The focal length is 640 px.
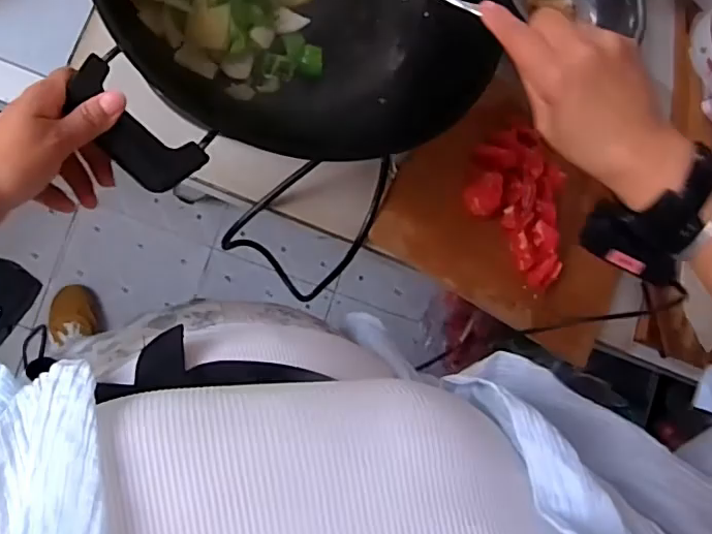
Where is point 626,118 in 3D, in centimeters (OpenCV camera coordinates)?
(15.8, -7.7, 33.2)

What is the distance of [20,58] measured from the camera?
0.516 m

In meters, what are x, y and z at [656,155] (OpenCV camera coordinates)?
(0.174, -0.056, 0.329)

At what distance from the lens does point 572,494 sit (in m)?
0.240

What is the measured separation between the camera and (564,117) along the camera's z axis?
33.3 centimetres

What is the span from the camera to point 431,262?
2.230 ft

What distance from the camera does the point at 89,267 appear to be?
1.216 m

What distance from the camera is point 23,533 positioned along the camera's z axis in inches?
7.46

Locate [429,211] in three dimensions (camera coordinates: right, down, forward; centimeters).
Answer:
(8.1, -5.8, 68.9)

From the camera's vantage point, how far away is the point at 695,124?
85.0 cm

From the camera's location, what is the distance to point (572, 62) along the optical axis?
1.057ft

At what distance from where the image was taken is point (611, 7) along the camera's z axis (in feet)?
2.523
